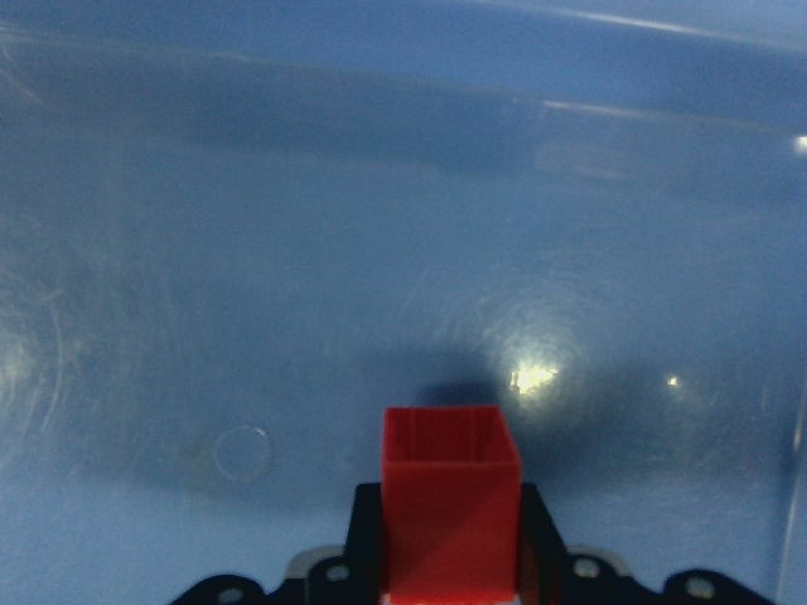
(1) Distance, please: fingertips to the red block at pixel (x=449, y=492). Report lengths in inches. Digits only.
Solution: 1.2
